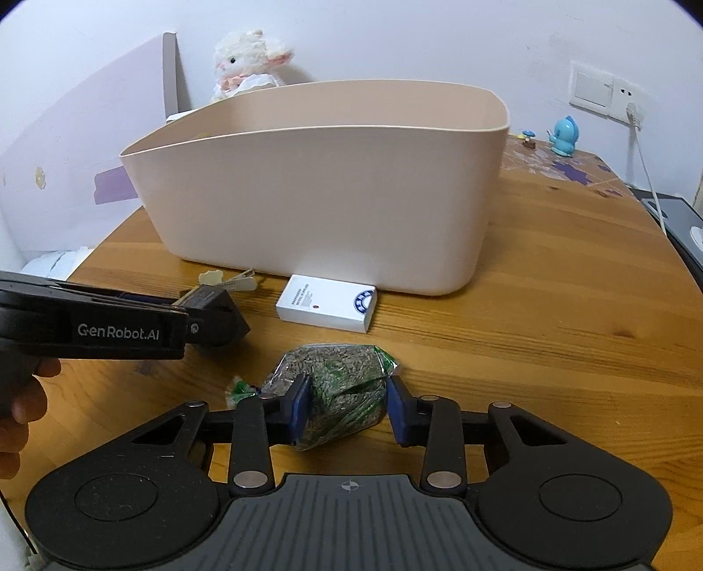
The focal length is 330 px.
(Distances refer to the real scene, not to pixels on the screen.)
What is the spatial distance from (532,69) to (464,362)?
558mm

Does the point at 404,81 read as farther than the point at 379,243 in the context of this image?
Yes

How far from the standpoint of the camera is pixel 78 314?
0.266 feet

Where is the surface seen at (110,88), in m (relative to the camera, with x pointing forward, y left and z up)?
(0.500, 0.592, 0.541)

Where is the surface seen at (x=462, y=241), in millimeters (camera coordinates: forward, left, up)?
(177, -63, 38)

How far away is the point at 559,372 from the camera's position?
170mm

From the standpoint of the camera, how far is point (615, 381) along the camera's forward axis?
0.517 ft

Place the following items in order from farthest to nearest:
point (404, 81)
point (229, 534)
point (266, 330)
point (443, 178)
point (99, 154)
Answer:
point (99, 154), point (404, 81), point (266, 330), point (443, 178), point (229, 534)

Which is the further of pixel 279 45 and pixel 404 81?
pixel 279 45

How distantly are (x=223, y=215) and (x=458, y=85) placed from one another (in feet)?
0.814

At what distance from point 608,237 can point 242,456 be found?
0.372 m

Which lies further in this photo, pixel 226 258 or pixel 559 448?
pixel 226 258

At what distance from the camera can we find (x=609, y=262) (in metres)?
0.236

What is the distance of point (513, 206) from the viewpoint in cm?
30.6

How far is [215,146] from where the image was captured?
16.0 centimetres

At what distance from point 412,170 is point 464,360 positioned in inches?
4.38

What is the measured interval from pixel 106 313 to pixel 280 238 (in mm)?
129

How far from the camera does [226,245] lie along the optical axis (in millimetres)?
230

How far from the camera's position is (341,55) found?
470 millimetres

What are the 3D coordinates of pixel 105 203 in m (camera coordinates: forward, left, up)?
(0.711, 0.703, 0.301)

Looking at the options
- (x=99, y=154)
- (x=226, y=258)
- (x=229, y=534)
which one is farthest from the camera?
(x=99, y=154)

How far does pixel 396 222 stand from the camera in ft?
0.566

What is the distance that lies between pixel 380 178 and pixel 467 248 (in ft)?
0.226
